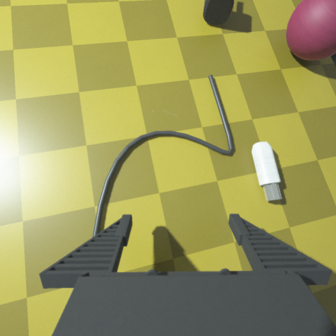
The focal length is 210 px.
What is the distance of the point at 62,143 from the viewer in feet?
0.622

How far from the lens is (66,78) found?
8.12 inches

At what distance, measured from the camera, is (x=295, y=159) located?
0.697ft

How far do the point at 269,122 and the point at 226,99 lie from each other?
2.05 inches

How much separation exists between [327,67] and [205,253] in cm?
26.4

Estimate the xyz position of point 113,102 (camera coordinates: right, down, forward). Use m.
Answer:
(-0.053, -0.064, 0.205)

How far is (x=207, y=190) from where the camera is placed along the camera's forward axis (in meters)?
0.194

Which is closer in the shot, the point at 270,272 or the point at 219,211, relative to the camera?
the point at 270,272

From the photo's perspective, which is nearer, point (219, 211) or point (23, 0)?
point (219, 211)

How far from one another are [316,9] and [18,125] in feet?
0.979

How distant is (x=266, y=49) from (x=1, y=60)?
0.934 feet

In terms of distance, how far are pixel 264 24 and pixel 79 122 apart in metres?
0.251

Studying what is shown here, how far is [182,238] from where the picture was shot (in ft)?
0.590

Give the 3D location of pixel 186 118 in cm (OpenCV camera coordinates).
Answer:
(1.9, -4.9, 21.0)

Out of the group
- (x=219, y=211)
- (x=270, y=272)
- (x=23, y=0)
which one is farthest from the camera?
(x=23, y=0)

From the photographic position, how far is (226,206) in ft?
0.629

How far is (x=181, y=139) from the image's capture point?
0.668 feet

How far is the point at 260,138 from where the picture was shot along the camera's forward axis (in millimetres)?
214

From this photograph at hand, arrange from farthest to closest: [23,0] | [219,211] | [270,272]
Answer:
[23,0] > [219,211] > [270,272]

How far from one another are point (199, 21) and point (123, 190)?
0.217 meters

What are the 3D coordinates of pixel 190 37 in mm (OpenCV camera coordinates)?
(25, -149, 237)

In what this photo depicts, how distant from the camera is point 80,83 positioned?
20.7cm
